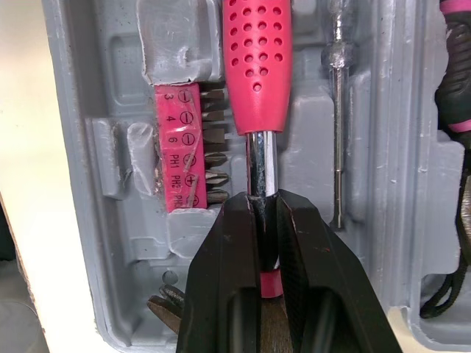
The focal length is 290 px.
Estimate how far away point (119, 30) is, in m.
0.107
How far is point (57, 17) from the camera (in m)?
0.098
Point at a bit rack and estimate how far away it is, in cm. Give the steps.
Pixel: (180, 146)
Opposite edges: (176, 85), (186, 208)
Span in pixels = sqrt((186 - 176)^2 + (208 - 85)^2) = 123 px
Physical span: about 4.5 cm
Depth = focal length * physical span / span in pixels = 290 * 4.5 / 123 = 10.6 cm
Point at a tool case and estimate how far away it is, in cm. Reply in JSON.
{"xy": [70, 110], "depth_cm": 10.4}
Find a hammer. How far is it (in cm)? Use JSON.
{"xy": [257, 59], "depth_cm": 8.8}
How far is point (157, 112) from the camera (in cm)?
10.1
